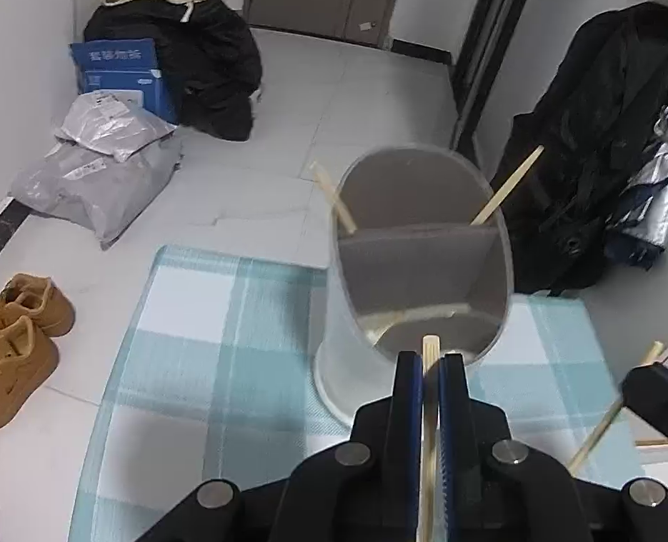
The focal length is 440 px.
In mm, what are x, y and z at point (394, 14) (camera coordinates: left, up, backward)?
(-268, 1397, -2102)

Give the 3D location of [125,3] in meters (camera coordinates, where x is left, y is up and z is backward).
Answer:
(0.635, 0.728, -0.978)

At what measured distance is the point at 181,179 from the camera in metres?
1.161

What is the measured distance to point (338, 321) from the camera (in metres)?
0.248

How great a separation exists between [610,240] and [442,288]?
1.071 ft

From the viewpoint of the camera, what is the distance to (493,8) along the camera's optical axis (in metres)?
1.647

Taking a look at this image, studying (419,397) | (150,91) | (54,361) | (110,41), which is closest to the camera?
(419,397)

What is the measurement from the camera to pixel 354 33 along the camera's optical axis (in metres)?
2.221

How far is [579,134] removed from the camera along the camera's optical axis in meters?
0.427

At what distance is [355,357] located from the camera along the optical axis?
24.7 cm

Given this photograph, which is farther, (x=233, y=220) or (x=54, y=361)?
(x=233, y=220)

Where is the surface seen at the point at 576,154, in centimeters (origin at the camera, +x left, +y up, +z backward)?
(-27.9, 13.8, -44.5)

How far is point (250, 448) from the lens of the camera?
0.288 meters

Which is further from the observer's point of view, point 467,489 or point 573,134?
point 573,134

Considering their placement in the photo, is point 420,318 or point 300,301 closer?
point 420,318

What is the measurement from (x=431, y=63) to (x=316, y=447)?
7.693 ft

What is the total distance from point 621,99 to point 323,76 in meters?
1.632

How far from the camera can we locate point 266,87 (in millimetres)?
1653

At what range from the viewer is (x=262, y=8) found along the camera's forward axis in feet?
7.138

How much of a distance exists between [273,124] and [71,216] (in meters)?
0.758

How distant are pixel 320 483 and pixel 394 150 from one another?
0.214 metres

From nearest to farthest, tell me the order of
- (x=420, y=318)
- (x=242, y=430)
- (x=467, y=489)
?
(x=467, y=489)
(x=420, y=318)
(x=242, y=430)

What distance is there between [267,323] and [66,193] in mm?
838
